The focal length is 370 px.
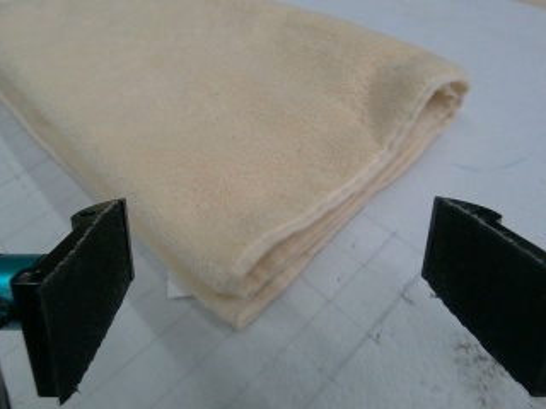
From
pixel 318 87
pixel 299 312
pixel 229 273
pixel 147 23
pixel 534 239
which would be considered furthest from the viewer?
pixel 147 23

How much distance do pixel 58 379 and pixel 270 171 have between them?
0.415 feet

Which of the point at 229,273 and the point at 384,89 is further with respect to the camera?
the point at 384,89

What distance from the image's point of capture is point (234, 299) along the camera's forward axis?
147 mm

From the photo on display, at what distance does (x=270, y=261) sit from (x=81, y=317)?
0.293 feet

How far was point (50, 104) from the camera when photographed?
204 millimetres

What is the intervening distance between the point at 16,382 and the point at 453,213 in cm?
16.5

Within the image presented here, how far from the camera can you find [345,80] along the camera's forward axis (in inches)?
8.25

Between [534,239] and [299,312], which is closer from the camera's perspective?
[299,312]

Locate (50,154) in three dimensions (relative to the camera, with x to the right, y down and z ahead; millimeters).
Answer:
(-136, -31, 213)

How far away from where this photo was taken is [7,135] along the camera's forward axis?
22.6 centimetres

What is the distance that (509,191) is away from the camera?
199 mm

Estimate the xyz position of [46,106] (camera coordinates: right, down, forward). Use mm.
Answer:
(-132, -57, 204)

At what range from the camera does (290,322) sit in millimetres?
155

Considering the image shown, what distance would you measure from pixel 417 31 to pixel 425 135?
12.7 centimetres

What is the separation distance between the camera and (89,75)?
8.78 inches

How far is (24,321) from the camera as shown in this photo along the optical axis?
0.06 meters

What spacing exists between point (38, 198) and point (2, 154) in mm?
52

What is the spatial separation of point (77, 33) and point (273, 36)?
146 millimetres

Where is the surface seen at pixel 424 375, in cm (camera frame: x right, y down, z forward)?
(5.6, 6.4, 14.3)

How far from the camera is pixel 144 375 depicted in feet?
0.46

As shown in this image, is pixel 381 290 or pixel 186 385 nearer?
pixel 186 385

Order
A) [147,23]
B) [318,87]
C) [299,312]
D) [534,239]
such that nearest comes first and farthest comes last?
[299,312]
[534,239]
[318,87]
[147,23]
